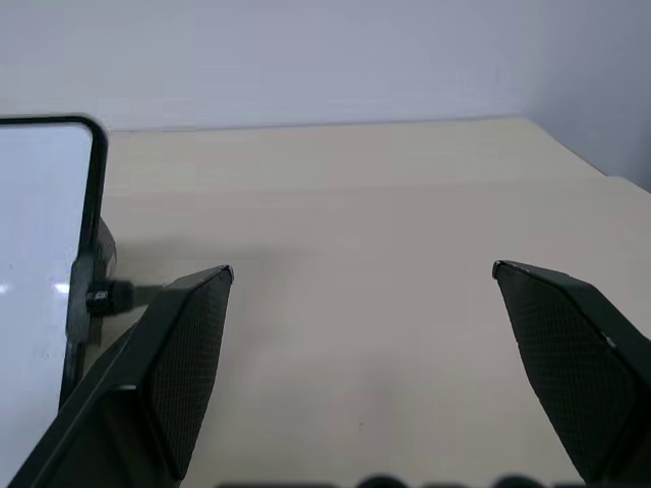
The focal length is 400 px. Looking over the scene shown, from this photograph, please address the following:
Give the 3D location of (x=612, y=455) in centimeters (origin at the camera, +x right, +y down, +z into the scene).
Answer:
(4.7, 3.4, 6.4)

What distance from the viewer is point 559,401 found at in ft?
0.250

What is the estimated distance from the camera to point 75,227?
0.165 metres

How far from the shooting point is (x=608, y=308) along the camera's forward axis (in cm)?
7.0

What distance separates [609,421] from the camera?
6.4cm

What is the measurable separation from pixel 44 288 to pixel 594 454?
0.180 metres

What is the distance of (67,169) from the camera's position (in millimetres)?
172

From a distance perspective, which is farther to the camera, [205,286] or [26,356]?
[26,356]

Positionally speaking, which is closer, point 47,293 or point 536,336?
point 536,336

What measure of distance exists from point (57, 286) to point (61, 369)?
0.032m

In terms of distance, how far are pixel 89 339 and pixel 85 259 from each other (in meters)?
0.032

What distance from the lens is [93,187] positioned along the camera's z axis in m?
0.171

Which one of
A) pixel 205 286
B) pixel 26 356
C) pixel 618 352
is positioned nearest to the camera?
pixel 618 352

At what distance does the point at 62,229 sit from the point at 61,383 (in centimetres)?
6.1

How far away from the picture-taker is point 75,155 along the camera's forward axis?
175 mm

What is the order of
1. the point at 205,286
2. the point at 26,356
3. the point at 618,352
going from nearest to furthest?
the point at 618,352 < the point at 205,286 < the point at 26,356

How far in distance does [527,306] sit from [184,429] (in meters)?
0.074

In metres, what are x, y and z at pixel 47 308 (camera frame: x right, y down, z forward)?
(-0.106, 0.025, 0.155)

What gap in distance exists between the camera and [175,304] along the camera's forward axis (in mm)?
72

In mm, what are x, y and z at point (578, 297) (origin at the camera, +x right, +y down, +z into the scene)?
(47, 10, 73)

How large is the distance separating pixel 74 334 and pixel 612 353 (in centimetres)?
16.8

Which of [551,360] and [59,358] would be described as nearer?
[551,360]

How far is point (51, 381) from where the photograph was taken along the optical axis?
0.147 metres
